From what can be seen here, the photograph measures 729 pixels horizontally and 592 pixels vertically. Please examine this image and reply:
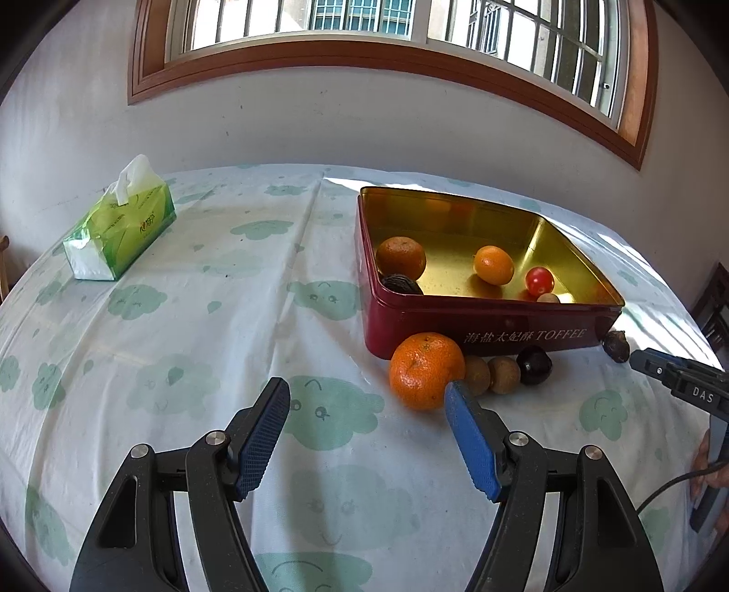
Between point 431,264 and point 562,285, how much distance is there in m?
0.163

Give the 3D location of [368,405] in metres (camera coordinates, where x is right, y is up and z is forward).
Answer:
(0.002, -0.054, 0.148)

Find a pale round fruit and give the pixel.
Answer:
[548, 298]

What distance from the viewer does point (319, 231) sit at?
0.286 meters

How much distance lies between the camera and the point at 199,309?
0.185m

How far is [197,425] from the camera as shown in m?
0.123

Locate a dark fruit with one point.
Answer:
(401,285)

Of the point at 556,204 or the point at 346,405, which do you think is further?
the point at 556,204

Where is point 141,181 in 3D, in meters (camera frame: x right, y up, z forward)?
(-0.255, 0.144, 0.217)

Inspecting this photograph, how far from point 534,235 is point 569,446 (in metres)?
0.269

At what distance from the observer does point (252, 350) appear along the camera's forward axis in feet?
0.540

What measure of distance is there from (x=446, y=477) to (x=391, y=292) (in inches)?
3.96

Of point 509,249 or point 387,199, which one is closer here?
point 387,199

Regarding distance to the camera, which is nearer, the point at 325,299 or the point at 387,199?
the point at 325,299

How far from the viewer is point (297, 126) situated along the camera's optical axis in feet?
1.720

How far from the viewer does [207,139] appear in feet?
1.701

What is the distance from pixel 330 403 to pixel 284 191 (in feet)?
1.077

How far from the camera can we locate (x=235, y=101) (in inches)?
18.28

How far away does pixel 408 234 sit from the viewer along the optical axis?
29.6cm
